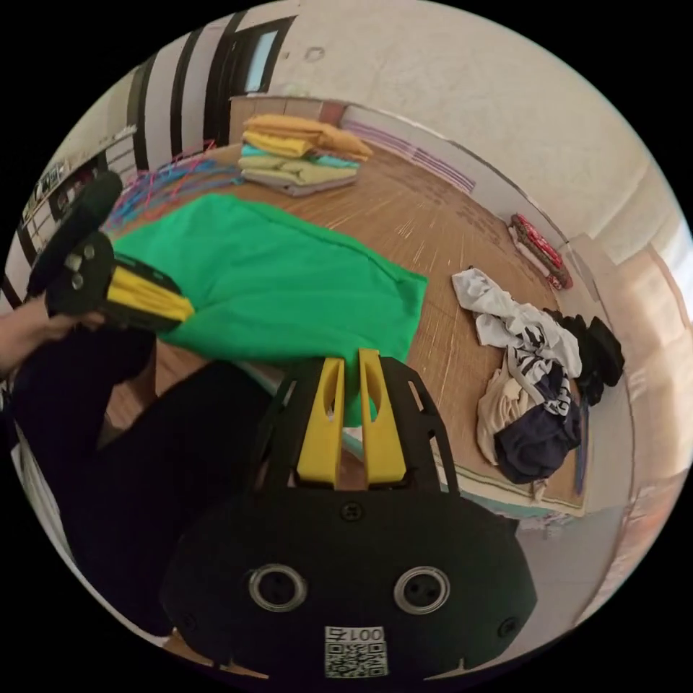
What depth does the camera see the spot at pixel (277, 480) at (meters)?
0.055 meters.
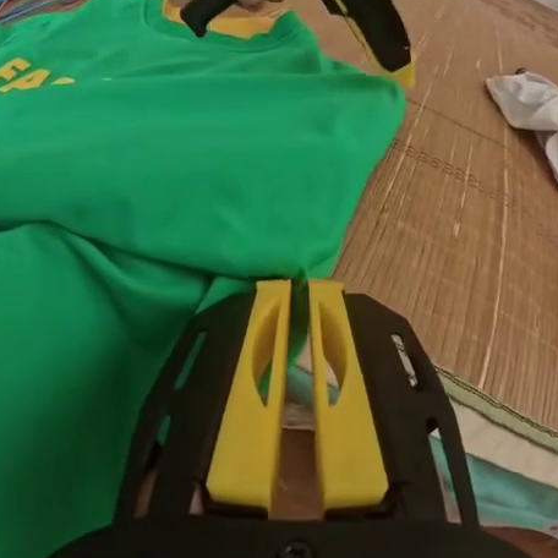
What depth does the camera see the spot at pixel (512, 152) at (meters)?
0.290 meters.
